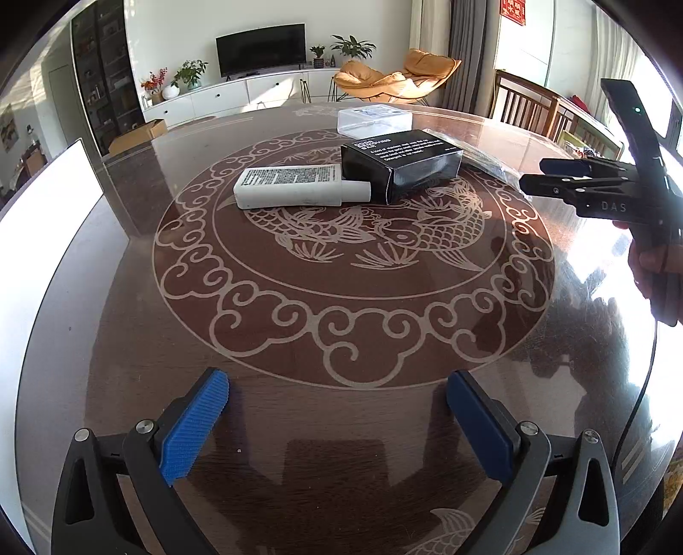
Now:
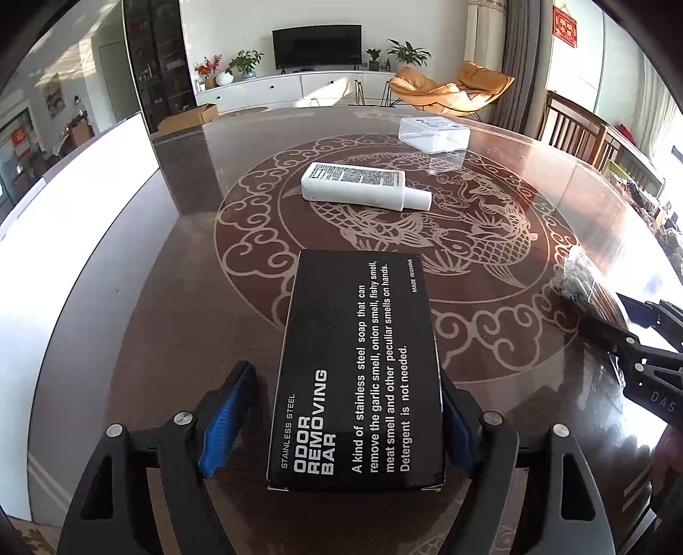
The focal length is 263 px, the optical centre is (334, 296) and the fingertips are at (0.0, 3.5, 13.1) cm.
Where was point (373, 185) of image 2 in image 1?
[307, 184]
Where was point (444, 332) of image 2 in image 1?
[393, 332]
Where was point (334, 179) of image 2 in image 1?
[268, 183]
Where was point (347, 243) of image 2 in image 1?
[282, 250]
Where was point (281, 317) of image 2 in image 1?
[218, 338]
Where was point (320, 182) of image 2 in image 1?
[253, 188]
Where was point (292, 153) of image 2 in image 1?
[228, 162]
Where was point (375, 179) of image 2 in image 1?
[309, 177]
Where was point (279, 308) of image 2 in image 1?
[216, 329]
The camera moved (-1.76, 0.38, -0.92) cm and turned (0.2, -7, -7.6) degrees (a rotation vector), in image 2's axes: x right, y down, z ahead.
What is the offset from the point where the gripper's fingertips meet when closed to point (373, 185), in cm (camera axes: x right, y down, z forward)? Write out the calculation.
Same point in image 1: (307, 184)
Lens distortion: too large to triangulate
Depth ≈ 19.4 cm
Right of the camera ≈ 3.1 cm
Down from the camera ≈ -8.8 cm
From the fingertips = (right, down, depth) - fingertips = (3.1, -8.8, 19.4) - (0.0, 3.5, 13.1) = (3.1, -12.3, 6.3) cm
Between the fingers? no
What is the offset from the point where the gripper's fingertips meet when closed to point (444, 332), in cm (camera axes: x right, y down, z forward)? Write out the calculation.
Same point in image 1: (393, 332)
Lens distortion: too large to triangulate
Depth ≈ 13.6 cm
Right of the camera ≈ 6.1 cm
Down from the camera ≈ 2.0 cm
From the fingertips = (right, down, depth) - fingertips = (6.1, 2.0, 13.6) - (0.0, 3.5, 13.1) = (6.1, -1.5, 0.5) cm
Between the fingers? no
